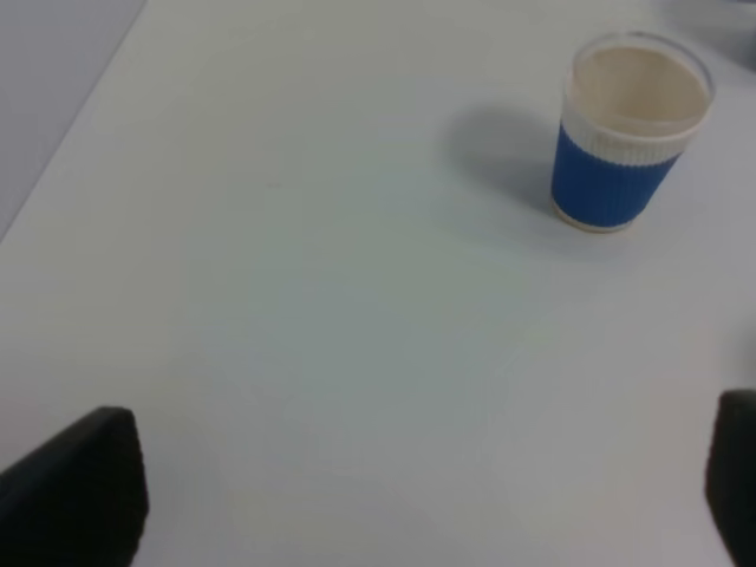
How long would the blue paper cup at pixel (626, 142) be if I held it up to a ruler? Report lengths in millimetres.

close to 107 millimeters

Would the blue paper cup at pixel (626, 142) make it through a 140 millimeters-wide passage? Write 1 for yes and 0 for no.

1

What depth would a depth sensor at the camera report for the blue paper cup at pixel (626, 142)? Report lengths in millimetres.

350 millimeters.

